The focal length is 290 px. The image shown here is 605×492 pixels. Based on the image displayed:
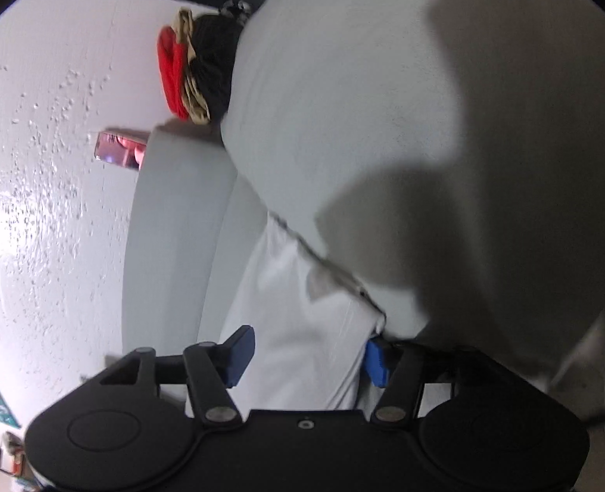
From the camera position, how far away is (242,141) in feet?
1.124

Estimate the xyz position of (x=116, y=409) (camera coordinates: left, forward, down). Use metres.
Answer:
(0.043, 0.048, 0.037)

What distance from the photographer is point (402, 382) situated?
0.223 ft

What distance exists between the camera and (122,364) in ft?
0.239

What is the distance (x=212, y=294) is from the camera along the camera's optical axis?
0.554m

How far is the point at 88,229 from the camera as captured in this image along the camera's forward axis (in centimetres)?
66.8

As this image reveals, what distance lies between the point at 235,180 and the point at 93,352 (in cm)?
88.6

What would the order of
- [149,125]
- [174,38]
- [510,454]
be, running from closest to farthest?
[510,454], [174,38], [149,125]

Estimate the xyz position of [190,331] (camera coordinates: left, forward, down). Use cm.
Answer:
(30.1, 70.3, 22.5)

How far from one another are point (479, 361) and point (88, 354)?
1219 mm

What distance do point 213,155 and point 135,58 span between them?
0.380 metres

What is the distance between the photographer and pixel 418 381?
0.067m

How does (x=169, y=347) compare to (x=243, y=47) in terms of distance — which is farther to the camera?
(x=169, y=347)

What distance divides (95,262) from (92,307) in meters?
0.180

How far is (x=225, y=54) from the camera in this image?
367 mm

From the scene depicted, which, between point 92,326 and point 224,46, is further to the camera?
point 92,326

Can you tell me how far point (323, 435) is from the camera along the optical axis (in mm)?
49

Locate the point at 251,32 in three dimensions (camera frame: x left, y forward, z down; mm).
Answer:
(67, 293, -277)

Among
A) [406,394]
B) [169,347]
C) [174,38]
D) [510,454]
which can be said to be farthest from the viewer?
[169,347]

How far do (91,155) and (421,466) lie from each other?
33.71 inches

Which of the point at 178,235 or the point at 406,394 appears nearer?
the point at 406,394

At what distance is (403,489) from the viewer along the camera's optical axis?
0.107ft

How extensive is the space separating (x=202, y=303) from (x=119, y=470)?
683 mm
